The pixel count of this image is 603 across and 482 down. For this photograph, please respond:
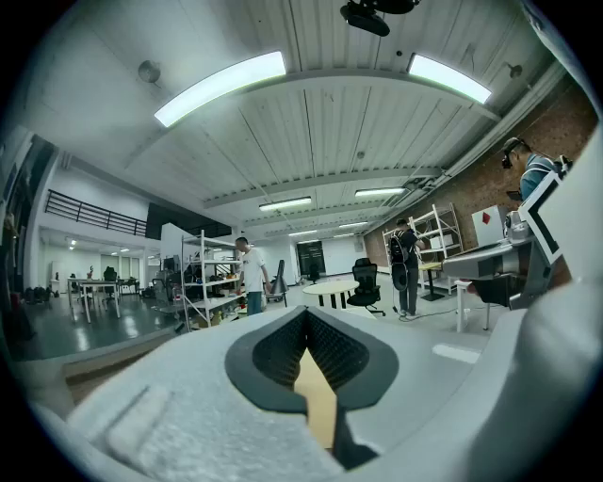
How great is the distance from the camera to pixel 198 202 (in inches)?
105.92

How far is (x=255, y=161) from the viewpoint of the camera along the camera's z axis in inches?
79.45

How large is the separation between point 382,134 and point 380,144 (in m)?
0.23

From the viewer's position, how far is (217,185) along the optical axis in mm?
2442

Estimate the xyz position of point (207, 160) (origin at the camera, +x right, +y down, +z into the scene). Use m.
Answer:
(-1.447, -1.181, 1.747)

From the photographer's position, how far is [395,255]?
2025mm

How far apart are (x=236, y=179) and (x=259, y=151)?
83.8 centimetres

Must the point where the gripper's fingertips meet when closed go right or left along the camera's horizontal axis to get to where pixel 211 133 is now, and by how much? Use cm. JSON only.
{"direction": "left", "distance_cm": 112.7}

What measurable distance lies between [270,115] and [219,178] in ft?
5.04

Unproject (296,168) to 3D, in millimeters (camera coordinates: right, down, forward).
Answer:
(-131, -1233, 2363)

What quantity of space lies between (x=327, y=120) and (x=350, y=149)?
71.0 cm

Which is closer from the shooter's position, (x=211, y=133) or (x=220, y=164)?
(x=211, y=133)

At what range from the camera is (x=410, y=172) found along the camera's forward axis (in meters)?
2.44

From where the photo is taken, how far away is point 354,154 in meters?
2.09

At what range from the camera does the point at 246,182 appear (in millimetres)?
2519

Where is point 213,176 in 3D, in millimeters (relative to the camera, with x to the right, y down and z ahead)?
(-1587, -1093, 2139)

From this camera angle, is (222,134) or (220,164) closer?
(222,134)

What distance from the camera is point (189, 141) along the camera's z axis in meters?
1.32

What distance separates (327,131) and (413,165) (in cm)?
209.4

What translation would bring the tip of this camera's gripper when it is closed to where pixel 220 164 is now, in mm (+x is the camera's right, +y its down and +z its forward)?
(-1326, -1226, 1792)

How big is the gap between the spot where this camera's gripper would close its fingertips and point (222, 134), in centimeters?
210.6

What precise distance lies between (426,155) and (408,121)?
112.6cm

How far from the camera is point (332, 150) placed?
196.1 centimetres
